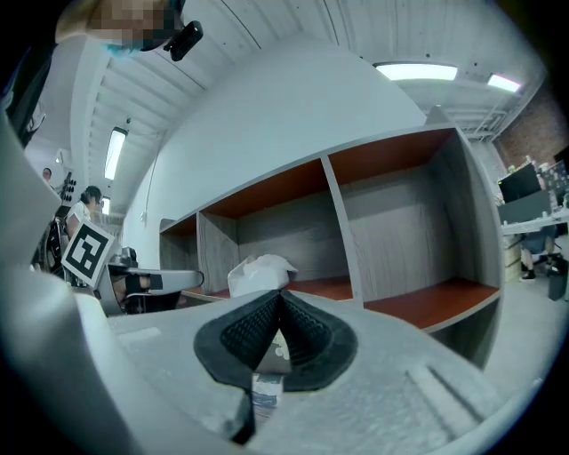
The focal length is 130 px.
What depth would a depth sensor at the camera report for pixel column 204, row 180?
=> Pixel column 204, row 180 appears at a camera distance of 20 inches.
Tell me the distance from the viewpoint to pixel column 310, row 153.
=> The camera is separated from pixel column 310, row 153 by 13 inches.
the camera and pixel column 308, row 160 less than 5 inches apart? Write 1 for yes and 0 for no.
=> 0
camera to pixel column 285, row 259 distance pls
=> From where the picture was taken, pixel column 285, row 259 is about 13 inches away.
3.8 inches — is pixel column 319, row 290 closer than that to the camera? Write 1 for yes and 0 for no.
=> 0
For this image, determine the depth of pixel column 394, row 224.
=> From the lens, pixel column 394, row 224 is about 9 inches away.
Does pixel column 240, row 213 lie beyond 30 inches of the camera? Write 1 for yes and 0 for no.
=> 0
